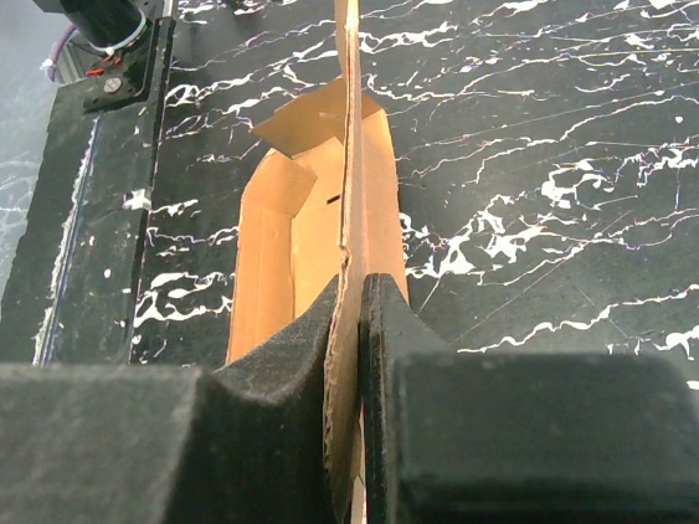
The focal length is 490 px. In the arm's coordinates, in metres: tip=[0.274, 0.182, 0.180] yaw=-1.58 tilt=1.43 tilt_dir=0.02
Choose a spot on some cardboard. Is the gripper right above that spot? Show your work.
Cardboard: at (318, 212)
Spot straight below the gripper: (428, 400)
Offset right in the image: about -0.069 m
Offset up in the image: about 0.130 m
Image right, in the arm's axes = (cos(yaw), sin(yaw)) = (cos(-1.58), sin(-1.58)) = (-0.009, -1.000)
Image up, in the arm's axes = (-sin(yaw), cos(yaw)) = (1.000, -0.009)
Move = offset right * image right + offset up * image up = -0.069 * (-0.009, -1.000) + 0.130 * (1.000, -0.009) = (0.131, 0.068) m
New position = tip + move = (0.274, 0.182) + (0.131, 0.068) = (0.405, 0.250) m
Length of the move = sqrt(0.131^2 + 0.068^2) = 0.148 m
Lined up (within 0.02 m)? 0.148 >= 0.02, so no
